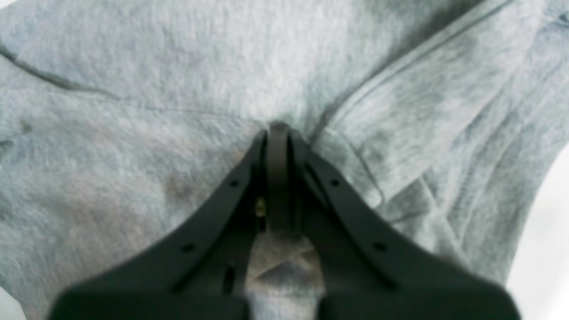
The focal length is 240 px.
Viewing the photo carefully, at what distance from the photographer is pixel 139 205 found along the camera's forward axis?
0.13 meters

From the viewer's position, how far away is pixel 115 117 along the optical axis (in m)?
0.12

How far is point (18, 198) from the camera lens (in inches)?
4.85

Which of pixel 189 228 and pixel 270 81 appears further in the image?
pixel 270 81

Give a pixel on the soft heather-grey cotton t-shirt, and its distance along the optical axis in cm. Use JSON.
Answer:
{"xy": [155, 89], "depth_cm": 12.3}

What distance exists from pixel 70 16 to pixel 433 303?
0.18 meters

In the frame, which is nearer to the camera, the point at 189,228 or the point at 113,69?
the point at 189,228

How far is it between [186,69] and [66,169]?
78 millimetres

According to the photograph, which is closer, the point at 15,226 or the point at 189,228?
the point at 189,228

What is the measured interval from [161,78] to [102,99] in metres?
0.03

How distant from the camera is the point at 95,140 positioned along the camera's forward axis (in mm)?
121

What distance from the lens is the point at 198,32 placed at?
4.47 inches

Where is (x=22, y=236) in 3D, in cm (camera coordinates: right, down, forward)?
(-13.8, 4.0, 12.6)

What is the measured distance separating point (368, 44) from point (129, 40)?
0.11 m

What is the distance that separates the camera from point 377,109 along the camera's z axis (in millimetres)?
104

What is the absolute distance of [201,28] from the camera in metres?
0.11

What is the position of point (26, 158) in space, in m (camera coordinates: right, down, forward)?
(-0.131, -0.001, 0.121)

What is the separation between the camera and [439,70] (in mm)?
99
